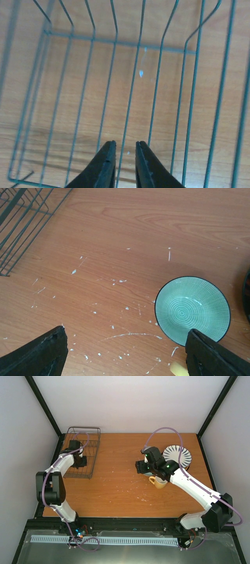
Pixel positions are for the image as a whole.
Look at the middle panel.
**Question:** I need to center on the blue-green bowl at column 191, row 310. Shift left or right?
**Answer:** That's right.

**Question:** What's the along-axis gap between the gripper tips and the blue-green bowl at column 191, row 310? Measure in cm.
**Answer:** The blue-green bowl at column 191, row 310 is 15.3 cm ahead.

